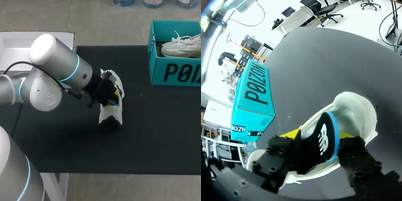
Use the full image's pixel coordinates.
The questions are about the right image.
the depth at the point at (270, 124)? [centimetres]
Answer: about 34.5 centimetres
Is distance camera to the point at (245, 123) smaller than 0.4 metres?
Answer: yes
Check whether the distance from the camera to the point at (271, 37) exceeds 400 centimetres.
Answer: no
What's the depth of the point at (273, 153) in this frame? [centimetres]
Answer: about 6.9 centimetres
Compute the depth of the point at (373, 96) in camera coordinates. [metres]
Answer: about 0.133 metres
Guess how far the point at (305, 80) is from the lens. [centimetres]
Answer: about 27.2 centimetres
